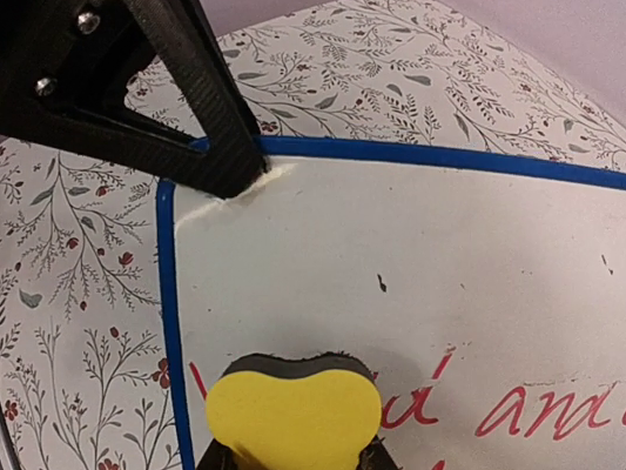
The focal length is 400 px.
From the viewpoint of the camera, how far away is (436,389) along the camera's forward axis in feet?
0.421

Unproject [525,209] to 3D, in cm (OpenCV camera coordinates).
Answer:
(6.6, -0.8, 11.3)

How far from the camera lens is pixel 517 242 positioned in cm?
11.5

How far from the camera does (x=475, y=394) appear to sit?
0.128 meters

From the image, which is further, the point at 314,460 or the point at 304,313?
the point at 304,313

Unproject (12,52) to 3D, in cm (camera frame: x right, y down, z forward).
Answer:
(-8.3, -5.2, 8.1)

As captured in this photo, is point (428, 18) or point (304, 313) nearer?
point (304, 313)

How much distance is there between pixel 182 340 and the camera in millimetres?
129

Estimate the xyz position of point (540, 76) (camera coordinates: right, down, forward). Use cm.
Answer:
(30.2, -20.7, 44.3)

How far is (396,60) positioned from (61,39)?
42.0cm

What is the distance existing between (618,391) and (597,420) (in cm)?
1.5

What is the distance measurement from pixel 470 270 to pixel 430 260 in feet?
0.045

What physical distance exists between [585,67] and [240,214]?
554mm

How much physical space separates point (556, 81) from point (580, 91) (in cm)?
4.4

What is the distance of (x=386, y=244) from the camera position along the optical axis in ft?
0.387

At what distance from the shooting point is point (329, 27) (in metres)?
0.478

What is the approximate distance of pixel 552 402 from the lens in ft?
0.422

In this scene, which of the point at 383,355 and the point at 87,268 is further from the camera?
the point at 87,268

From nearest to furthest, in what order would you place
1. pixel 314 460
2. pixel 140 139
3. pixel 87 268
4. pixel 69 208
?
pixel 314 460, pixel 140 139, pixel 87 268, pixel 69 208

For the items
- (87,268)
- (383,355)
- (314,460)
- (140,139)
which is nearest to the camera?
(314,460)

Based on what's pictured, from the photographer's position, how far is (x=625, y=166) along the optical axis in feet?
1.183

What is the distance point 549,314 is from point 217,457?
11.3 cm

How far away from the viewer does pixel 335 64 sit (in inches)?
16.83
